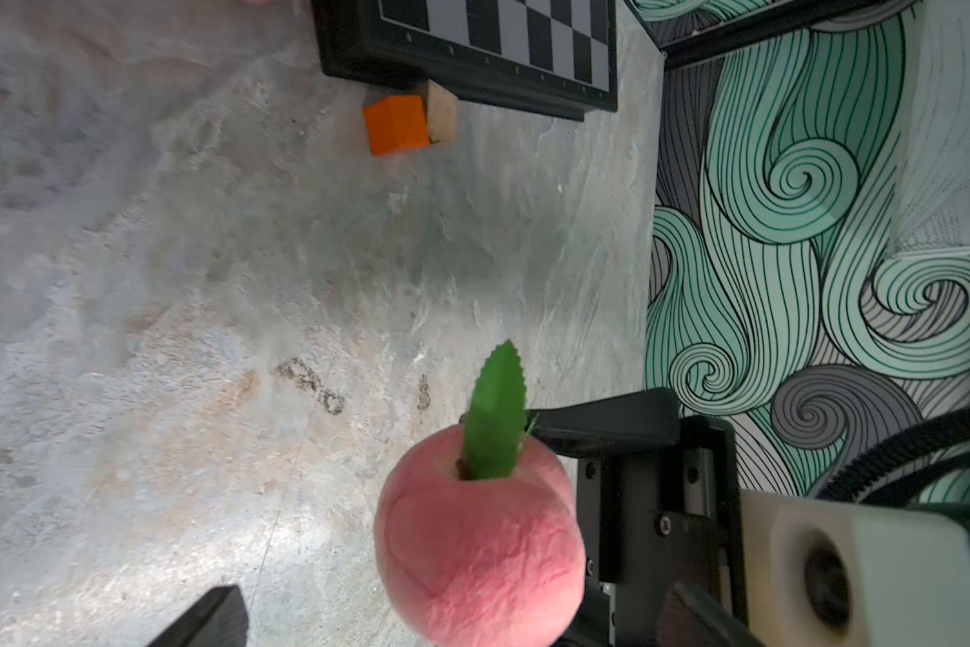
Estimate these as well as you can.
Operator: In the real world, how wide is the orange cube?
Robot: 4.0 centimetres.
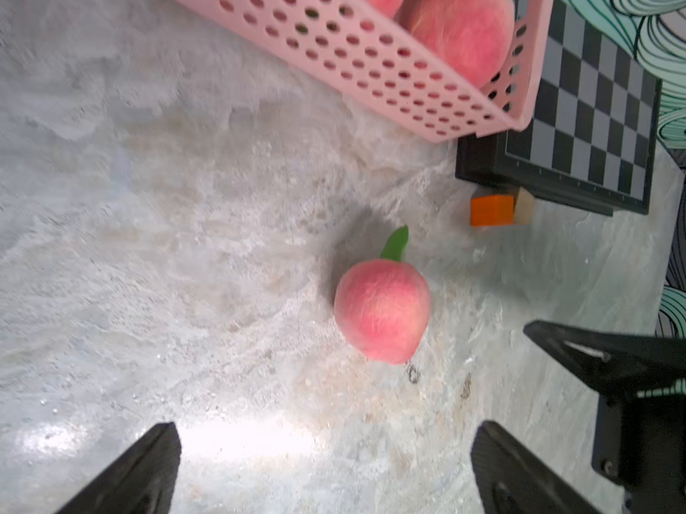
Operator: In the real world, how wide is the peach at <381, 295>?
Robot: 7.5 centimetres.
